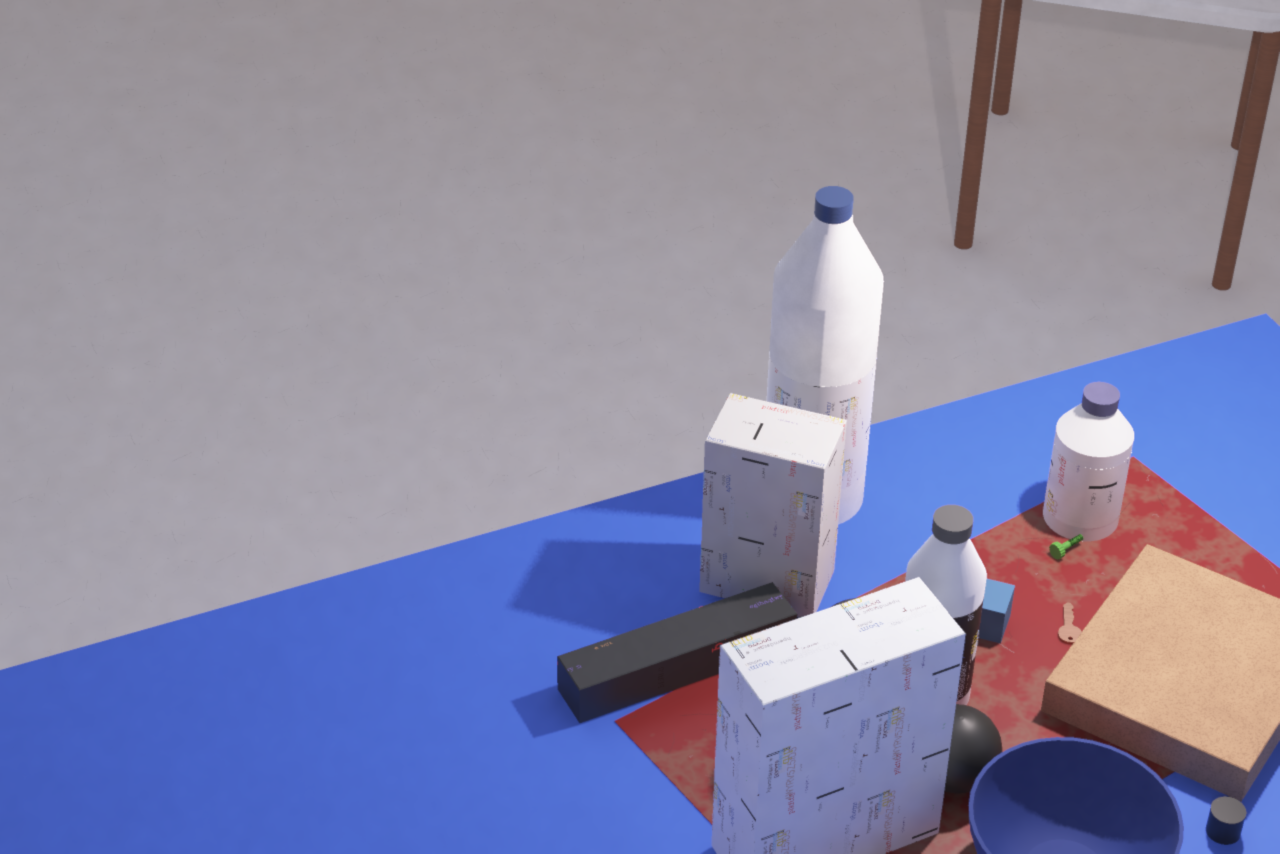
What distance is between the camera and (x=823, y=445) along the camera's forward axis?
1895 mm

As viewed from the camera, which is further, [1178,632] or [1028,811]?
[1178,632]

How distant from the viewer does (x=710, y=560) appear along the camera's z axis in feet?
6.487

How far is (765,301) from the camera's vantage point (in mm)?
3505

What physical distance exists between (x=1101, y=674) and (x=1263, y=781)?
145 millimetres

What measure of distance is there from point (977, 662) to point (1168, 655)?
150 millimetres

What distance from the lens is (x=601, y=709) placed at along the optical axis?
189.2cm

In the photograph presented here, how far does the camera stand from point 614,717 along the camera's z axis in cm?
189.7

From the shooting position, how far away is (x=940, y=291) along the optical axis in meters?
3.528

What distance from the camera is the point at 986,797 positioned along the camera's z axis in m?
1.781

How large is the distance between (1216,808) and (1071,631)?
0.722 ft

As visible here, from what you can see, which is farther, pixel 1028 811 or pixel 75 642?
pixel 75 642

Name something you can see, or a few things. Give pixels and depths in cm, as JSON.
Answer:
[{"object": "cap", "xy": [1225, 820], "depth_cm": 179.1}]

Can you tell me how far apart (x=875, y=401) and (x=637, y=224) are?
1.733 feet

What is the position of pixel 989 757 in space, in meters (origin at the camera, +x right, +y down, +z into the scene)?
(0.259, 0.245, 1.803)

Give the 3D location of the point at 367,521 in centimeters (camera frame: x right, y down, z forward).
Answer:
(-35.2, 12.2, 313.5)

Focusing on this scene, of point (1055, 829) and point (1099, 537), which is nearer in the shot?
point (1055, 829)

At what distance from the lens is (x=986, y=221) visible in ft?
12.021
